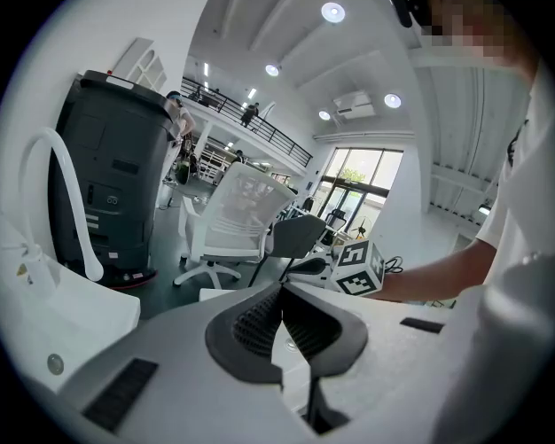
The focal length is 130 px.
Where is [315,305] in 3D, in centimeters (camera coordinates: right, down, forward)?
(2.1, 4.7, 6.7)

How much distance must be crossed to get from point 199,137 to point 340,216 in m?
5.440

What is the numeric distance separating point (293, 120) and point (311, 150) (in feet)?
5.605

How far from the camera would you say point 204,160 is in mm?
4485

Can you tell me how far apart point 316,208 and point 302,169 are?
2.046 m

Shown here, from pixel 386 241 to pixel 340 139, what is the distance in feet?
14.756

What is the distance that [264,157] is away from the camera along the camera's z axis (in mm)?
5716

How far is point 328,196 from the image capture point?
5.308 meters

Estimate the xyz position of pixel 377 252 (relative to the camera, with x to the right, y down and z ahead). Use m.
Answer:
(0.168, 0.052, 0.194)

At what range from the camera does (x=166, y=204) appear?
1.628 meters

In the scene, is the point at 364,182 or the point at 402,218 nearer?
the point at 402,218

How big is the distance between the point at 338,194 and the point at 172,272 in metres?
5.531

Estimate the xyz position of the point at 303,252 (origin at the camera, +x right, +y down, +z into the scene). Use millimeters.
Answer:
(213, 247, 1071)

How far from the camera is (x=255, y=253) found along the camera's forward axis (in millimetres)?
849

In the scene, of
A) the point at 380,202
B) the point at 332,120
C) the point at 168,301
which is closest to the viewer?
the point at 168,301

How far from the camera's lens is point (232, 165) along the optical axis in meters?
0.484

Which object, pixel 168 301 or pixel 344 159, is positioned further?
pixel 344 159

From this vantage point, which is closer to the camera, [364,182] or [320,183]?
[364,182]

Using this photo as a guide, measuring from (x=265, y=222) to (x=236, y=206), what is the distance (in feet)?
0.850

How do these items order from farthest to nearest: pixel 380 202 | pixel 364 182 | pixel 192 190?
pixel 364 182, pixel 380 202, pixel 192 190

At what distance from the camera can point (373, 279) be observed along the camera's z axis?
0.169 metres

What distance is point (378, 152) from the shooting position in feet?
13.072

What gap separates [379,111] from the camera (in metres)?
3.051
